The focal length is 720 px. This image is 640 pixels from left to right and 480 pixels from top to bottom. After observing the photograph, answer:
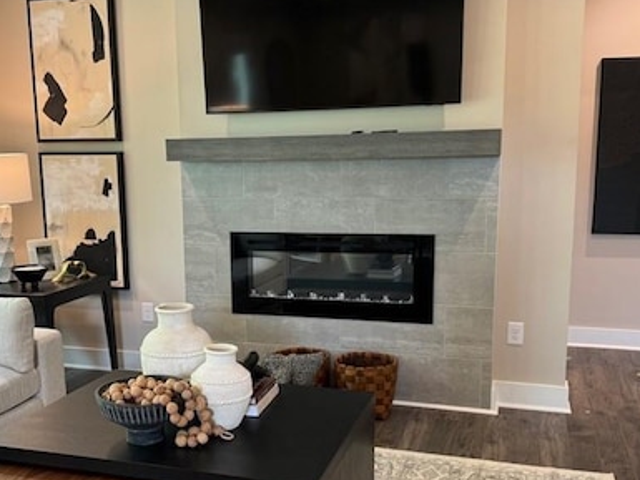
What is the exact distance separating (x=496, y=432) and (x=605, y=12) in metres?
2.80

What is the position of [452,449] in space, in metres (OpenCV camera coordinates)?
(0.59, 0.94, 3.20)

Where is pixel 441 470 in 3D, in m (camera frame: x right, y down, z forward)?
(0.50, 0.95, 2.94)

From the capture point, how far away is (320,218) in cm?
382

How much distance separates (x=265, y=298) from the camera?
3999mm

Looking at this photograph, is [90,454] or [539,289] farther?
[539,289]

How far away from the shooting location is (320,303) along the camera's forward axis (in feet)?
12.9

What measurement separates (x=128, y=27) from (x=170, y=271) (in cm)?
143

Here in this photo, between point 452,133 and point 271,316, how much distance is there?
1374mm

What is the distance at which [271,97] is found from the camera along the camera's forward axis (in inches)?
147

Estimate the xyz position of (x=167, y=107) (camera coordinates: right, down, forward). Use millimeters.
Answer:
(-883, -763, 4117)

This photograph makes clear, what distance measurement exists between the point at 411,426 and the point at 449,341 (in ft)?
1.62

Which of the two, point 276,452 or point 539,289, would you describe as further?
point 539,289

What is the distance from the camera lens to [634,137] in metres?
4.75

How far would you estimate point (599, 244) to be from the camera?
4.93 m

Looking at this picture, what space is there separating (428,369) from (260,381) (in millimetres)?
1555

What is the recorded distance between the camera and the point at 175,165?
4.14 m

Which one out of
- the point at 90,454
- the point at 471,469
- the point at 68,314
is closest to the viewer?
the point at 90,454

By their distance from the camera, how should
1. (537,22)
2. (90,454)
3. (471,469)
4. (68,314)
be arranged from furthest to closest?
(68,314) → (537,22) → (471,469) → (90,454)

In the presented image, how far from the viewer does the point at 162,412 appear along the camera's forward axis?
2.02m

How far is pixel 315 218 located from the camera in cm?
383

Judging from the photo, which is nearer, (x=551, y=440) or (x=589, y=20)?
(x=551, y=440)

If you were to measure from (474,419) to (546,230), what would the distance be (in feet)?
3.31
